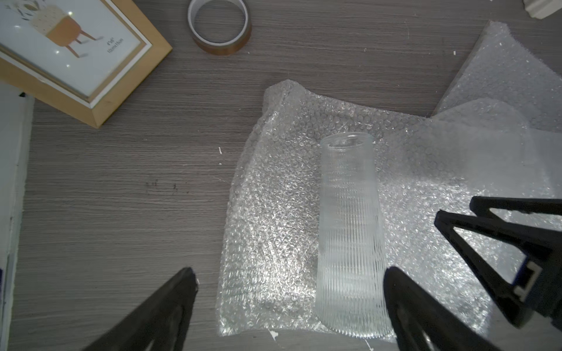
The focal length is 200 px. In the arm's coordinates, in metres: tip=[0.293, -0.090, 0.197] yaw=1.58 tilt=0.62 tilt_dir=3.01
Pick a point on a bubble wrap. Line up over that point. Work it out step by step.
Bubble wrap: at (270, 260)
Where the gripper would land: (273, 229)
Offset right in the picture ≈ -0.004 m
Offset up in the picture ≈ -0.037 m
Picture right, in the arm's axes = (cos(yaw), sin(yaw)) = (cos(1.58), sin(1.58)) = (-0.009, 1.000)
Picture up, in the arm's axes = (-sin(yaw), cos(yaw)) = (-1.000, -0.009)
Move = offset right * picture right + offset up * picture up = -0.004 * (-0.009, 1.000) + (-0.037) * (-1.000, -0.009) = (0.037, -0.004) m
Target = tip + move = (0.293, -0.090) + (0.037, -0.004) = (0.330, -0.094) m
Length of the move = sqrt(0.037^2 + (-0.004)^2) = 0.037 m
Lined up before the move (within 0.02 m)? 0.037 >= 0.02, so no
